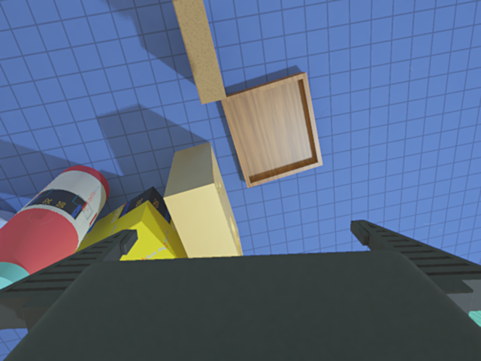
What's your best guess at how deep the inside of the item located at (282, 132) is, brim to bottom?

1.1 centimetres

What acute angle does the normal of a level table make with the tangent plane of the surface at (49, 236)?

24°

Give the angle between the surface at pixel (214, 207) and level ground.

0°

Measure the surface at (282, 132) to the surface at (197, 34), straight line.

15.4 centimetres

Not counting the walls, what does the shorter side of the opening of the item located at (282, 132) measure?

8.0 centimetres

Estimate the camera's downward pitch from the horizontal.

65°

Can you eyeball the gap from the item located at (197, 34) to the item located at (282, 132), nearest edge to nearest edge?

1.1 centimetres

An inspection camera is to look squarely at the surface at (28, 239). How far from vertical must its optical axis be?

66°

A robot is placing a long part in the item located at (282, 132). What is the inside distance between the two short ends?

9.4 centimetres

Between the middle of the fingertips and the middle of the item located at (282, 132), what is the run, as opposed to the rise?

5.9 centimetres

